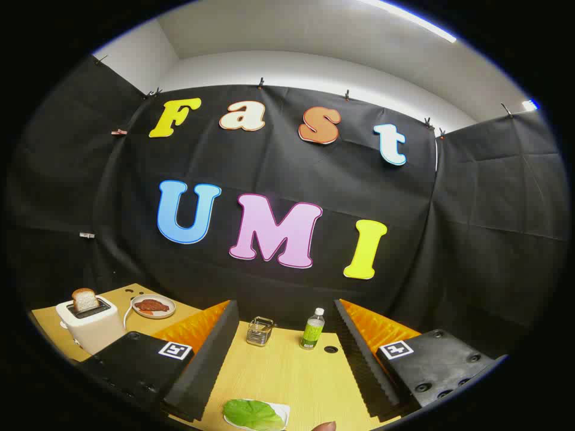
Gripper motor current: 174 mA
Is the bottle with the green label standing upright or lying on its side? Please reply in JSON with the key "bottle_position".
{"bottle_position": "upright"}

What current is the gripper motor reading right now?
The gripper motor current reads 174 mA.

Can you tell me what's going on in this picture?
A gripper with two dark jaws reaches over a wooden table holding a few food and kitchen items, in front of a black curtain decorated with big colourful letters.

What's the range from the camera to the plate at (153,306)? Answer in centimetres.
About 59.9 centimetres from the camera.

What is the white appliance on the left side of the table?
A toaster

